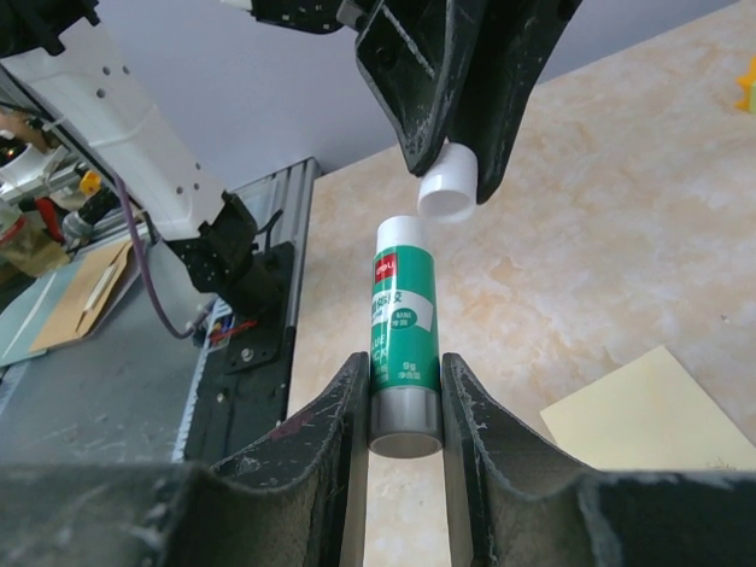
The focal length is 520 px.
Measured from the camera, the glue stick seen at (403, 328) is 14 cm away.
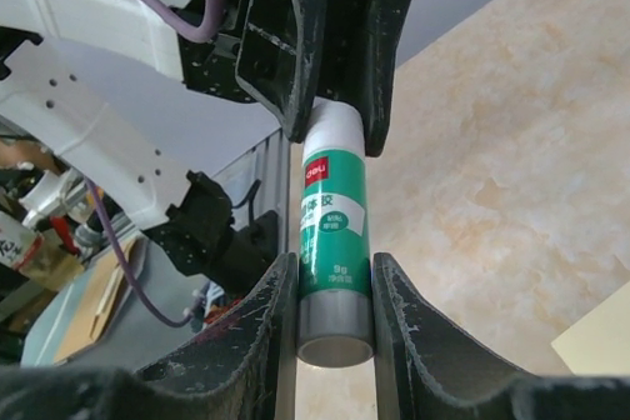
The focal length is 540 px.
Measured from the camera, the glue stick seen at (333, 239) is 14 cm away.
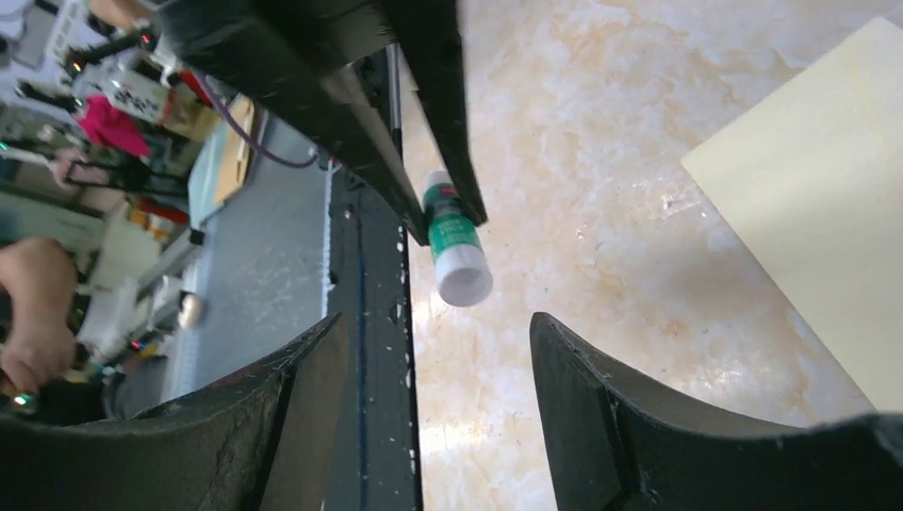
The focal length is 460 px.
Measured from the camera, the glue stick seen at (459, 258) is 16 cm away.
